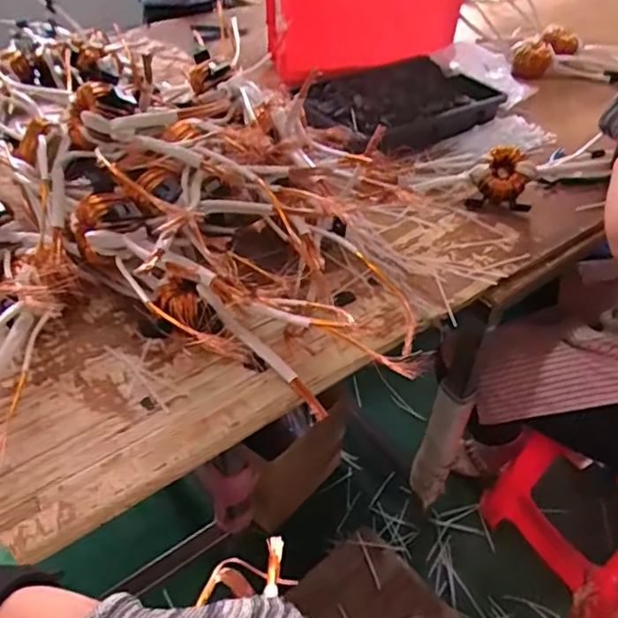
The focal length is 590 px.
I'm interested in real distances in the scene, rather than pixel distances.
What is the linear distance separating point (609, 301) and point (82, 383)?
902 mm

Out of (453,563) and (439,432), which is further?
(453,563)

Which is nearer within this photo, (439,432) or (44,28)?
(439,432)

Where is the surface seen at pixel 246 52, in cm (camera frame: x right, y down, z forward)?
(-14.7, -60.6, 138.5)

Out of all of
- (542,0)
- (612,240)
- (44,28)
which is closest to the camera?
(612,240)

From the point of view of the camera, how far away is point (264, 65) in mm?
1162

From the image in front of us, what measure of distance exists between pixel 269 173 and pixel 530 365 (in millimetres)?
530

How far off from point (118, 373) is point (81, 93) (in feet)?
1.37

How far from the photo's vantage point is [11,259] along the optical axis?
783 millimetres

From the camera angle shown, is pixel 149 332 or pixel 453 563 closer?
pixel 149 332

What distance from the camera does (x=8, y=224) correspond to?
80.1cm

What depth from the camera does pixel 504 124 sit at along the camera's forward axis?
1149 mm

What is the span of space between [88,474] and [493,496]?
3.159ft

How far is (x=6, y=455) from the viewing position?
0.60 metres

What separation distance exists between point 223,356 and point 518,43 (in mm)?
1112

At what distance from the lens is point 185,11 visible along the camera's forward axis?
4.595 feet

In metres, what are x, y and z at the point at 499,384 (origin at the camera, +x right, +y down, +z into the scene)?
(0.319, 0.126, 0.981)

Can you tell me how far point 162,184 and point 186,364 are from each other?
0.24 meters

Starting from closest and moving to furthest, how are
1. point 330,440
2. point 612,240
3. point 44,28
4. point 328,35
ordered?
point 612,240, point 328,35, point 330,440, point 44,28

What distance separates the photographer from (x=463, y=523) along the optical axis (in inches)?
52.67

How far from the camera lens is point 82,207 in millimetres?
726

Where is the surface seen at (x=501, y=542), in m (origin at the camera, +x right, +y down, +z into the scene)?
(0.433, 0.524, 1.313)

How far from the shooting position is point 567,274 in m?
1.13
